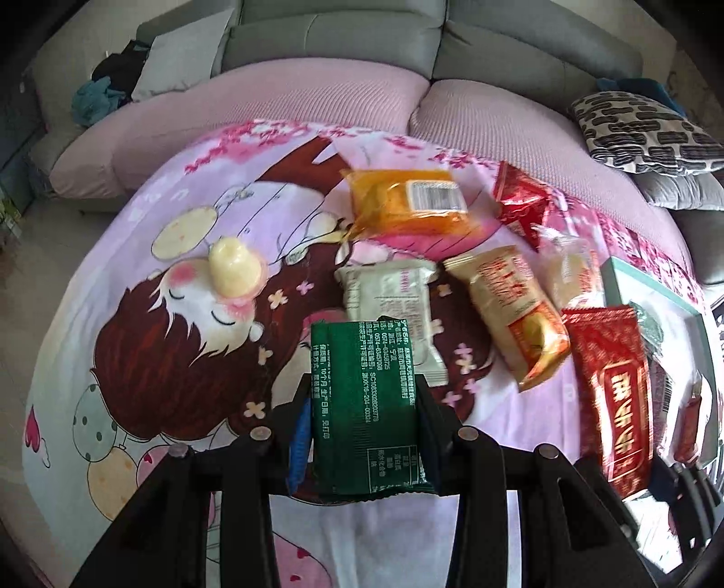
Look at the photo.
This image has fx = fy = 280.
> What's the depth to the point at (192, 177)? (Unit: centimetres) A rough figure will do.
25 centimetres.
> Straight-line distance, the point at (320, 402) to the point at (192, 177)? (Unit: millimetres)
296 millimetres.
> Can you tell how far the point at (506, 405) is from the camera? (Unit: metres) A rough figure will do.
0.16 metres.
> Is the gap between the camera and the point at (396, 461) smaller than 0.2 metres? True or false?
True.
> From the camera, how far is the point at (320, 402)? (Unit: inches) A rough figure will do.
4 inches.
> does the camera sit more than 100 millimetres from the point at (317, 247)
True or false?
True.
